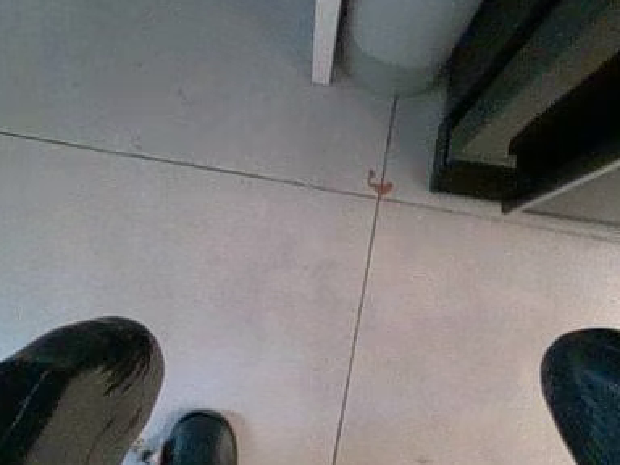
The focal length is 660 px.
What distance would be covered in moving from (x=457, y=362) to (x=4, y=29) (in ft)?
1.95

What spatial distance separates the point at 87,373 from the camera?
0.08 metres

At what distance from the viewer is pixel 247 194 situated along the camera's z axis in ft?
2.26

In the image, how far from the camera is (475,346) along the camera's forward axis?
689 mm

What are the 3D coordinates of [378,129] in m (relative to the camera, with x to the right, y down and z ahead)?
(0.073, -0.107, 0.706)

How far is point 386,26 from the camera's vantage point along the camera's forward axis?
0.58 m

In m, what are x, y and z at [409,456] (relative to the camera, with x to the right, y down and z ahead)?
(0.104, 0.236, 0.672)

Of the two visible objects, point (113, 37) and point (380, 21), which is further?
point (113, 37)

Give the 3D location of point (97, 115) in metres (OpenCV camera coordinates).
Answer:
(-0.223, -0.122, 0.691)

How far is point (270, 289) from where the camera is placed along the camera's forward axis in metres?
0.68

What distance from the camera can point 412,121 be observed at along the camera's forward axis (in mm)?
708

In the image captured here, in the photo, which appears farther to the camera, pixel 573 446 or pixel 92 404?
pixel 573 446

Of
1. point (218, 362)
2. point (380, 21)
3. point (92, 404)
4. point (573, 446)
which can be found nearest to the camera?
point (92, 404)

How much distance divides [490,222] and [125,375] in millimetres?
656

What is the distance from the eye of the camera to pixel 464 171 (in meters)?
0.64

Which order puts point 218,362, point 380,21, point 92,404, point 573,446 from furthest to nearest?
1. point 218,362
2. point 380,21
3. point 573,446
4. point 92,404

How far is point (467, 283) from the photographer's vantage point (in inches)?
27.41

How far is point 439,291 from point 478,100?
21.3cm

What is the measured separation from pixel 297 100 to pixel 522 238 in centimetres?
28.1

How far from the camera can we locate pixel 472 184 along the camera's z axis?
0.66 meters

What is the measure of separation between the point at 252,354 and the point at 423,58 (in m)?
0.34

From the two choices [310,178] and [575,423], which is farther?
[310,178]

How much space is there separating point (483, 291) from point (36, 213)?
478mm
